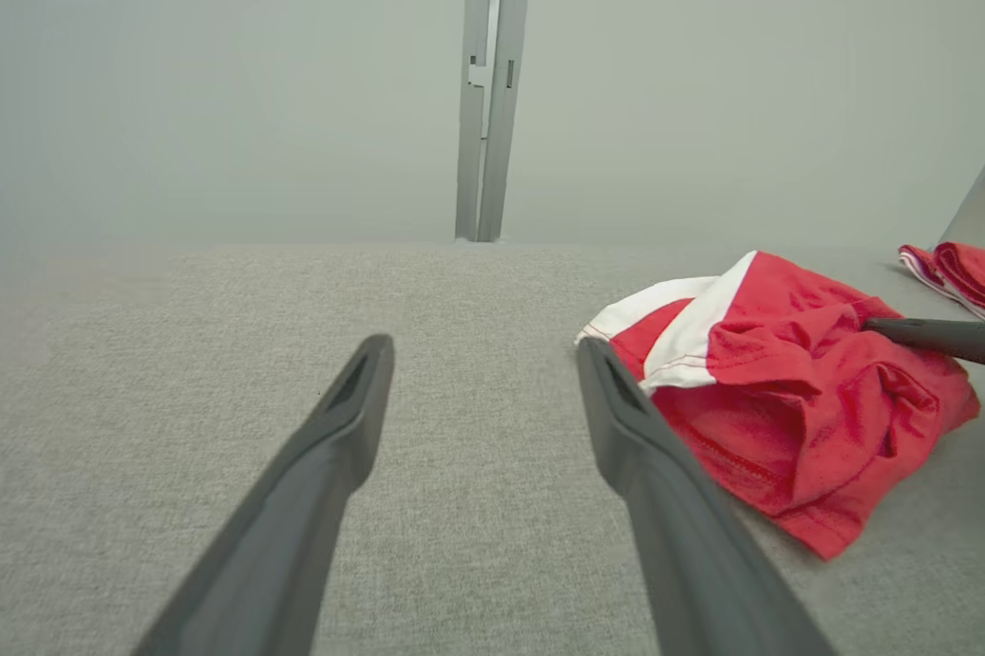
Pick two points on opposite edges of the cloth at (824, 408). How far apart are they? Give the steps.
Physical span ≈ 14.4 cm
Edges: (689, 278), (898, 480)
Span in the image = √((898 − 689)² + (480 − 278)²) = 291 px
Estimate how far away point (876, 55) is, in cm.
69.1
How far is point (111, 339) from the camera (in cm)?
28.2
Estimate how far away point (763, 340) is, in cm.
21.5
